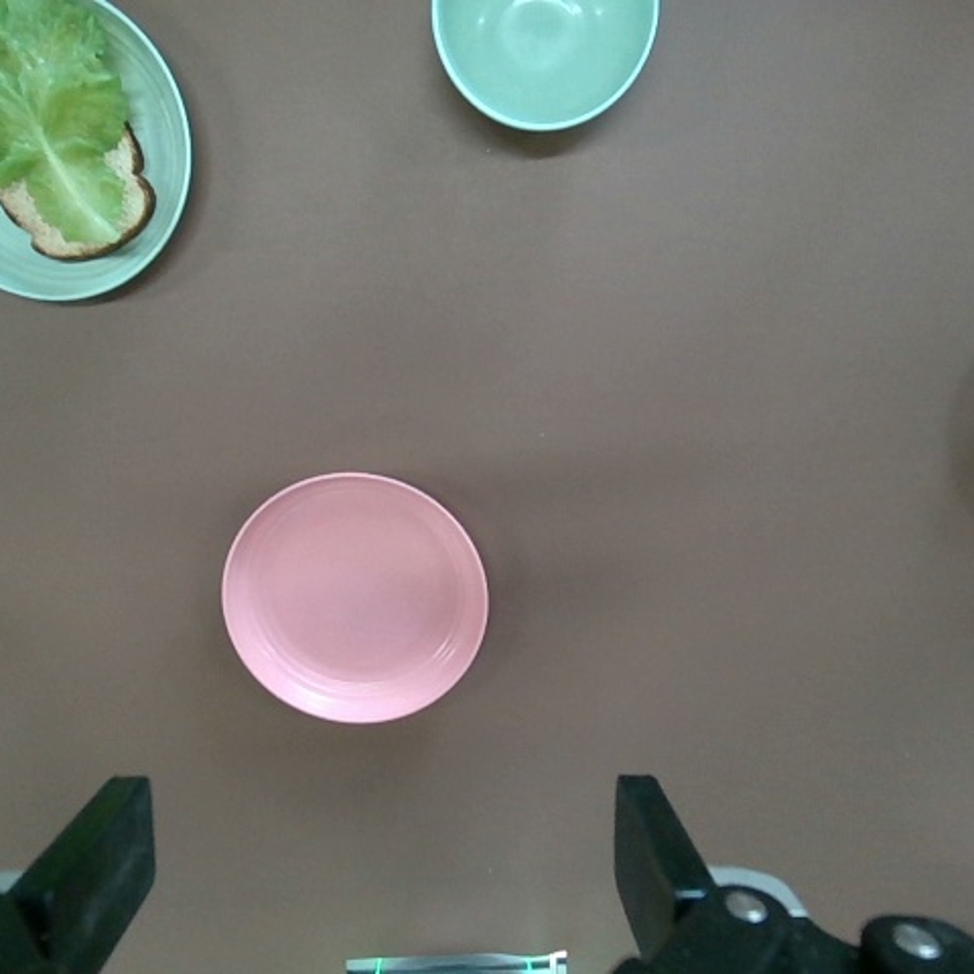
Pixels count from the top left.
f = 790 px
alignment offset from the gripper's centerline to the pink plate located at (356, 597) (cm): left by 5.2 and down by 5.5
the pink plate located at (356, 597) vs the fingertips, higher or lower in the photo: higher
